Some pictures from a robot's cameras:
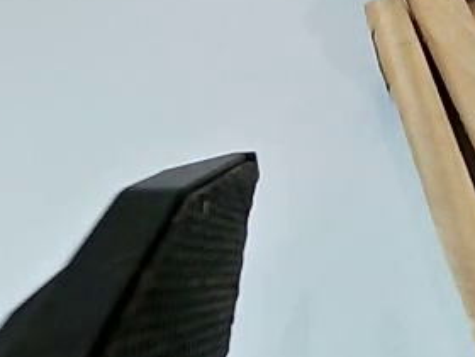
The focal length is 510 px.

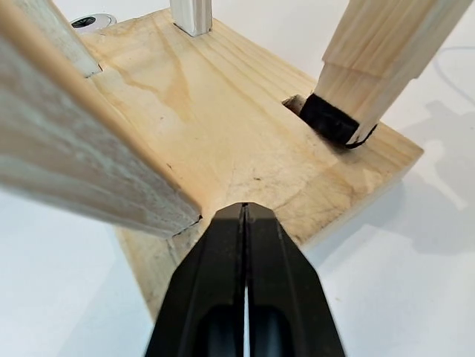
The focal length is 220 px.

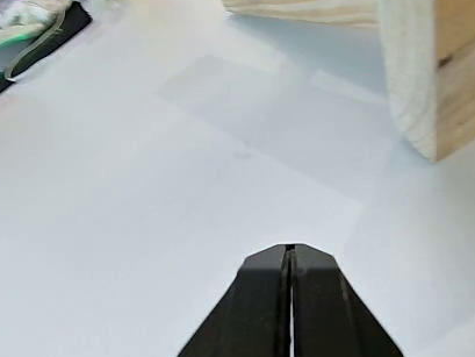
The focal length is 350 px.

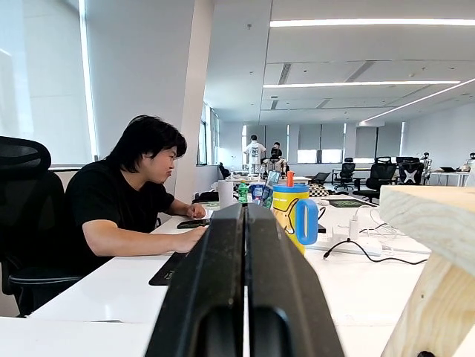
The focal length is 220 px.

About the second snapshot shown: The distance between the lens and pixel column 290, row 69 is 17.2 cm.
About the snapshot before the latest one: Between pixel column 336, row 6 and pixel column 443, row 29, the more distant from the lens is pixel column 336, row 6.
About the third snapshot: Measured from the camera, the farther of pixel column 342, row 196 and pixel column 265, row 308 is pixel column 342, row 196.
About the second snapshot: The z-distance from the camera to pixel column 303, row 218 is 10.4 cm.
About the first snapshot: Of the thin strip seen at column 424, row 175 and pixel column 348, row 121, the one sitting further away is pixel column 348, row 121.
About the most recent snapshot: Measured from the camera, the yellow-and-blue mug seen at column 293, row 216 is 50.3 cm away.
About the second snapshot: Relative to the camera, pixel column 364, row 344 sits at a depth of 10.9 cm.
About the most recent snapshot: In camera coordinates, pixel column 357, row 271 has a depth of 53.8 cm.
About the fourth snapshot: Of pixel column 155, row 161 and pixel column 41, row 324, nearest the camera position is pixel column 41, row 324.
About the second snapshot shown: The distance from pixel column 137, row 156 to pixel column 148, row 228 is 3.3 cm.
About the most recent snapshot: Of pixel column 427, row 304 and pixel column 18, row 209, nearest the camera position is pixel column 427, row 304.
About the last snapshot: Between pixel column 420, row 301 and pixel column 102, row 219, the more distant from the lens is pixel column 102, row 219.
